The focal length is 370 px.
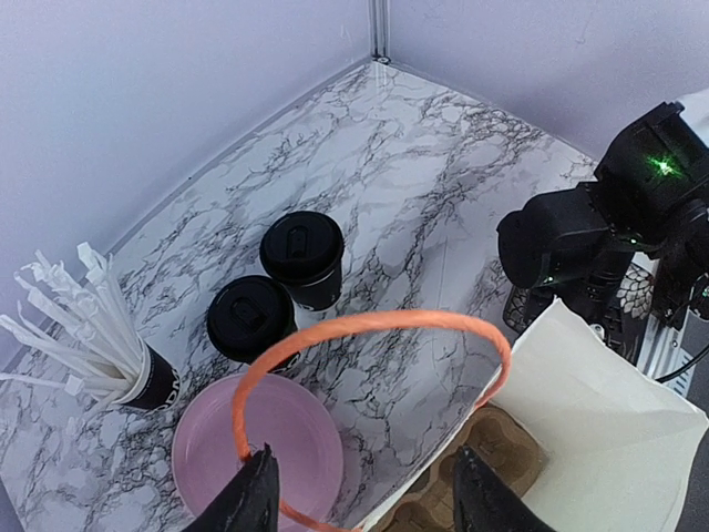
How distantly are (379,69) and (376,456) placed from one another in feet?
2.463

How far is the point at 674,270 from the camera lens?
426 mm

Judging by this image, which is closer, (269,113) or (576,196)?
(576,196)

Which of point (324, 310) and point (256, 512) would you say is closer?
point (256, 512)

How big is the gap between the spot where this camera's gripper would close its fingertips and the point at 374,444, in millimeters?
318

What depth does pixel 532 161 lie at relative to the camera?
0.577 m

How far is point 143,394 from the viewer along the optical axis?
0.338 metres

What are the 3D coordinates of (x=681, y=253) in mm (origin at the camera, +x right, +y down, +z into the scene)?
(463, -29, 403)

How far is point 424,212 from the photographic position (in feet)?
1.750

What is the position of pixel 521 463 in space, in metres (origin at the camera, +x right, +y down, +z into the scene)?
(0.171, 0.203, 0.340)

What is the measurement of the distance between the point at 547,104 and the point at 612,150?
20.51 inches

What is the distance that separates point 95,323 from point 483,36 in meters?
0.788

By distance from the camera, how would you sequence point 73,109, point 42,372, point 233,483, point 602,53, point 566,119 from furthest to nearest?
point 566,119
point 602,53
point 42,372
point 73,109
point 233,483

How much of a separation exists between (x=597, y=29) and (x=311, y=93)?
1.864 ft

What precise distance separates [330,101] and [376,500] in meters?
0.681

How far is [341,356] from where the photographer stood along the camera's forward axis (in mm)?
435

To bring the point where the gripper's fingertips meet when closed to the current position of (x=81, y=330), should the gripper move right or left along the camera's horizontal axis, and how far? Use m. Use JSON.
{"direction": "left", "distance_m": 0.219}

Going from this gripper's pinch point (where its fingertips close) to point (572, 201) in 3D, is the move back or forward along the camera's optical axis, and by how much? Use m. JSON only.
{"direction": "forward", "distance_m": 0.133}

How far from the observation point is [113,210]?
20.98 inches

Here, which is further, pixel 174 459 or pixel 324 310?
pixel 324 310

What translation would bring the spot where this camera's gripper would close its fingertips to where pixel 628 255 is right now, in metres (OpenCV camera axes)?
(0.213, -0.068, 0.154)

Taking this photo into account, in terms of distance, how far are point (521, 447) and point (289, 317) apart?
0.916ft

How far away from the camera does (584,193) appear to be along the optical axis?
0.759ft

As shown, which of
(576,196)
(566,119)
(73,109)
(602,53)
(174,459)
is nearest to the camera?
(576,196)

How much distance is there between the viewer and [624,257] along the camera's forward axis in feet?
0.810

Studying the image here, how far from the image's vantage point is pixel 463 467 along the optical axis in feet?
0.272

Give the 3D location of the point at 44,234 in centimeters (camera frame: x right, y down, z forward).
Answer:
(-49.9, -6.2, 44.2)
